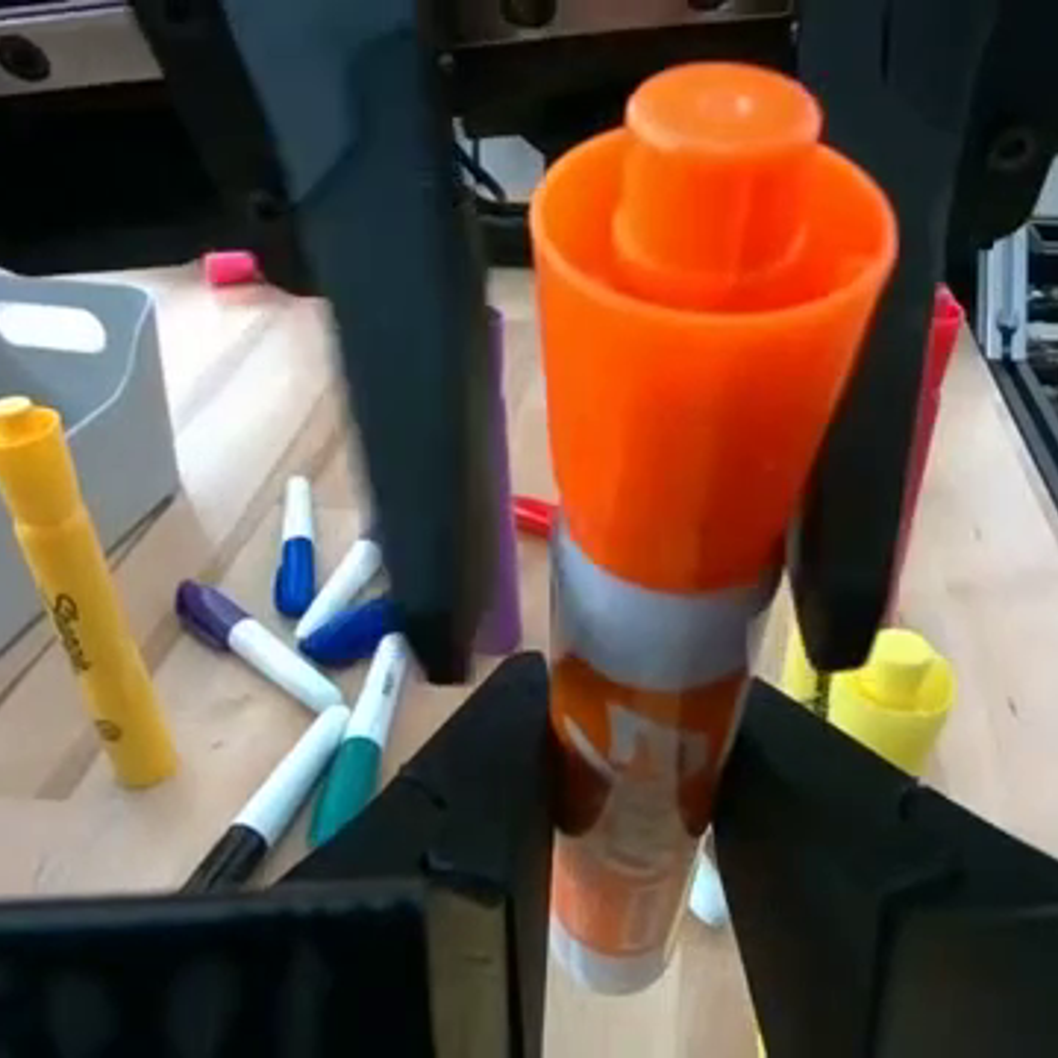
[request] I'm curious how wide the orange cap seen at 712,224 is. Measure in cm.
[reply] 1.9 cm
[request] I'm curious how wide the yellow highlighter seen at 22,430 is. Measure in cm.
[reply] 1.7 cm
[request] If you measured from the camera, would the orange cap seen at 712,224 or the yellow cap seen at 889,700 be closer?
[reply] the orange cap
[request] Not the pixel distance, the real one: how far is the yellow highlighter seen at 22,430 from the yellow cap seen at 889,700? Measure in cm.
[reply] 19.2 cm
